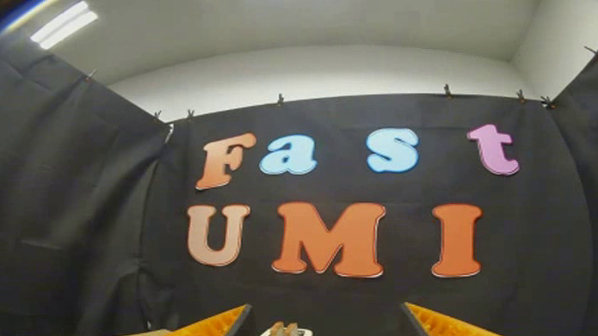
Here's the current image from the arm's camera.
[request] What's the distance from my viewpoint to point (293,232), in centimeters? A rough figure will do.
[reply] 98 cm.
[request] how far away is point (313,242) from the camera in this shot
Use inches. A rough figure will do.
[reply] 37 in.
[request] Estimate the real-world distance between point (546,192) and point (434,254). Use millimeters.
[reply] 560 mm.
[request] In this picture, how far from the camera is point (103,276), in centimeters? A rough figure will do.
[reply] 85 cm.
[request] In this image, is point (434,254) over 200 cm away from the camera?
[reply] No.
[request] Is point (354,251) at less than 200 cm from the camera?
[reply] Yes.
